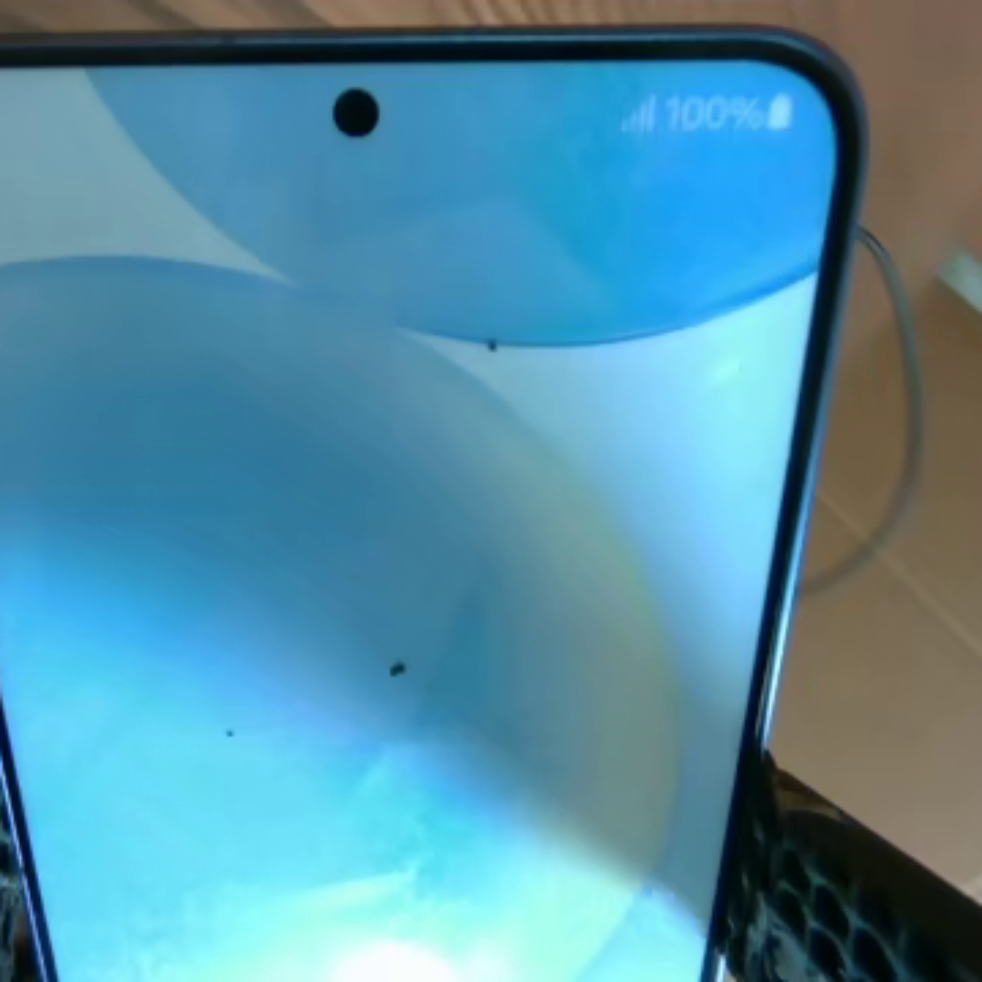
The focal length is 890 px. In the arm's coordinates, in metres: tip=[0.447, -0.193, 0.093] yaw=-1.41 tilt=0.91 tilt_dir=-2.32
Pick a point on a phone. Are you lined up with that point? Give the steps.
Phone: pixel (369, 298)
Going straight down, the gripper lands at: (383, 806)
Error right in the image ≈ 0.021 m
Error up in the image ≈ 0.041 m
Image right, in the arm's axes = (cos(yaw), sin(yaw)) = (cos(-1.41), sin(-1.41)) = (0.160, -0.987)
Image up, in the arm's axes = (-sin(yaw), cos(yaw)) = (0.987, 0.160)
Move = error right · image right + error up · image up = 0.021 · (0.160, -0.987) + 0.041 · (0.987, 0.160) = (0.044, -0.014) m
Goal = tip + move = (0.447, -0.193) + (0.044, -0.014) = (0.491, -0.207) m
Distance to move = √(0.044² + (-0.014)²) = 0.046 m
Lined up (within 0.02 m)? 0.046 ≥ 0.02, so no
